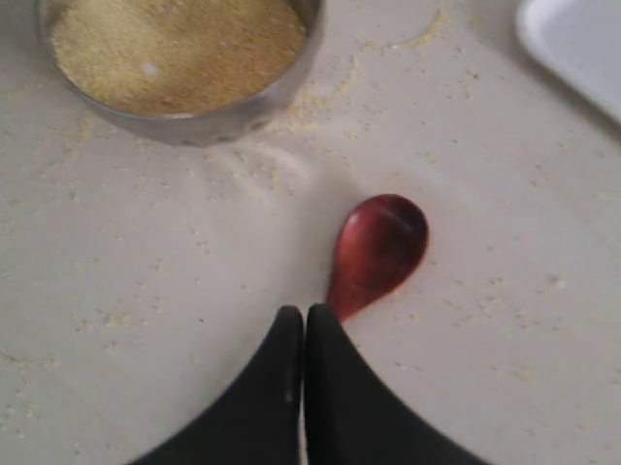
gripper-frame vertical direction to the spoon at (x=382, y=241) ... down
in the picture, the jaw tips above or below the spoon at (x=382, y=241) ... below
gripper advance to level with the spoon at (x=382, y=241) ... 5.0 inches
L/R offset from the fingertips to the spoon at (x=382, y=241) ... right 1.6 inches
